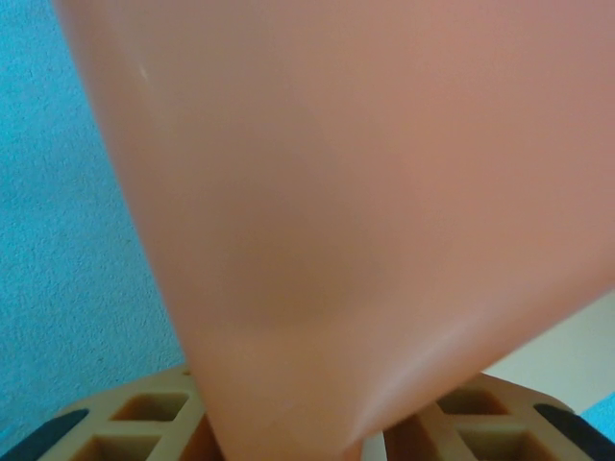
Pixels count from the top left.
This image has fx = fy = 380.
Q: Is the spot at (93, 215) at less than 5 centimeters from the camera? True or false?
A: false
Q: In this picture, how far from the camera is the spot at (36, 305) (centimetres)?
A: About 9.9 centimeters from the camera.
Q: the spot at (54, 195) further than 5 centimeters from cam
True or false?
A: true
